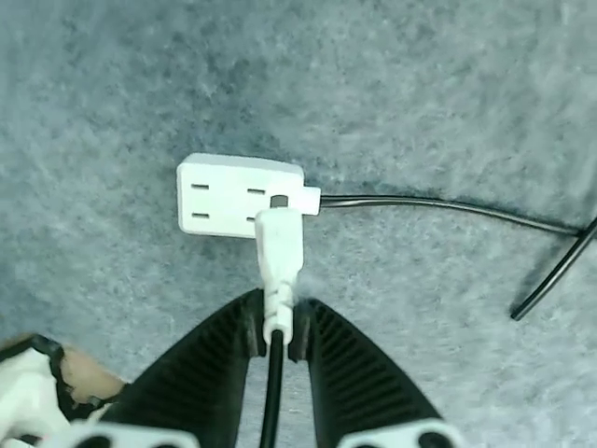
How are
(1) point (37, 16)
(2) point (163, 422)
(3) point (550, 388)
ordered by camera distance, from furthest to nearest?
1. (3) point (550, 388)
2. (1) point (37, 16)
3. (2) point (163, 422)

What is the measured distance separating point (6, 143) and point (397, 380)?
0.584ft

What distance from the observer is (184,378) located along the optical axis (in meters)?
0.090

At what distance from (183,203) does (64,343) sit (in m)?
0.113

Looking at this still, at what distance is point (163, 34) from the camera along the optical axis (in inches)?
6.16

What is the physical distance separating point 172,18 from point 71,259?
0.384ft

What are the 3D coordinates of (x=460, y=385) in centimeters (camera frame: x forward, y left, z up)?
(21.9, -7.9, -8.3)

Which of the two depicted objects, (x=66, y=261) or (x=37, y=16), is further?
(x=66, y=261)

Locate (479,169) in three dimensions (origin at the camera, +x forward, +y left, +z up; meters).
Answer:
(0.175, -0.071, 0.023)

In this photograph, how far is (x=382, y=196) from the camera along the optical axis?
17.8cm

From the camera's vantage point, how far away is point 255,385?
0.729 ft

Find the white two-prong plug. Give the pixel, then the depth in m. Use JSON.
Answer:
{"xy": [279, 248], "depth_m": 0.126}

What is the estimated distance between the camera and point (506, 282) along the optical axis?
0.644ft

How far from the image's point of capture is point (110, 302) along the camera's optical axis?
20.3cm

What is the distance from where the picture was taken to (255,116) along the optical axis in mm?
168

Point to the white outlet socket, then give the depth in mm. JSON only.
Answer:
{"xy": [220, 195], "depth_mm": 163}

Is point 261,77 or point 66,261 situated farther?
point 66,261

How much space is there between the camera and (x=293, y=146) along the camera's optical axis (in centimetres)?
17.3

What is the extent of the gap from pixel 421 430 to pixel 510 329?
5.99 inches
